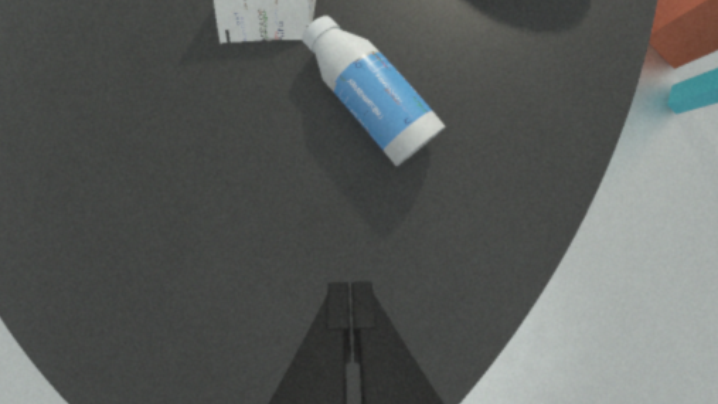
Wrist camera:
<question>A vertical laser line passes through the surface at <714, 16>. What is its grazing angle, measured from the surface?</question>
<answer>Roughly 0°</answer>
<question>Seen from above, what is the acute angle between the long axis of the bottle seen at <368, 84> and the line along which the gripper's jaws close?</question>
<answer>Roughly 53°</answer>
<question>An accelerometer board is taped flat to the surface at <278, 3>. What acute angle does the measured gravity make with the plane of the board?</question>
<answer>Roughly 46°</answer>
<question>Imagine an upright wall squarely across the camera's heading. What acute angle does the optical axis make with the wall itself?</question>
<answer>Roughly 3°</answer>
